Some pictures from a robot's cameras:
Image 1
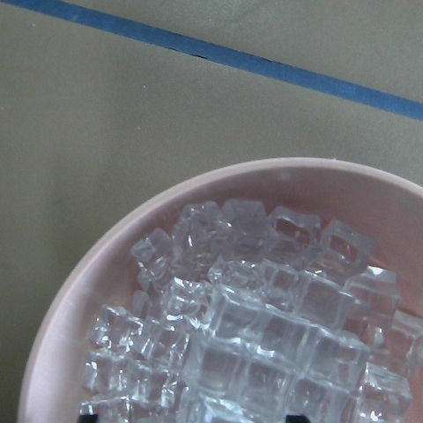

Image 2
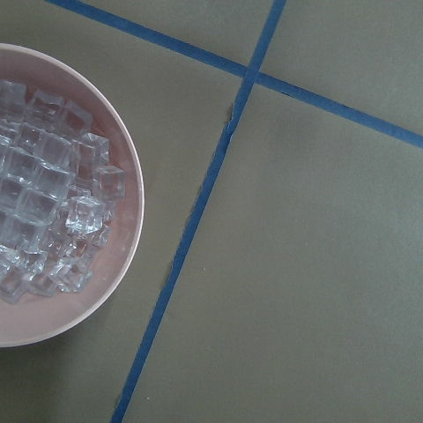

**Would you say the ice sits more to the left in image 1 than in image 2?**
no

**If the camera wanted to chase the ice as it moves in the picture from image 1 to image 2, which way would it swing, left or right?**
left

